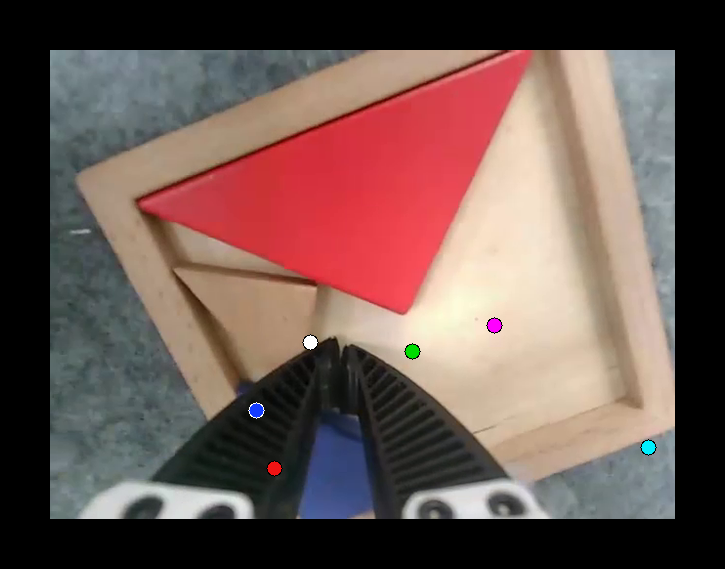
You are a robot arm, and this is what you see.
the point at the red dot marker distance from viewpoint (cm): 8.4
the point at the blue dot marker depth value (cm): 9.8
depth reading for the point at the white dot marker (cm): 12.8
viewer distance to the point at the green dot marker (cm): 13.0
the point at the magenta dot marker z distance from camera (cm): 13.0
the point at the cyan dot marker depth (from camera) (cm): 14.2
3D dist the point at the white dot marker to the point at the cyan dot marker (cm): 11.4
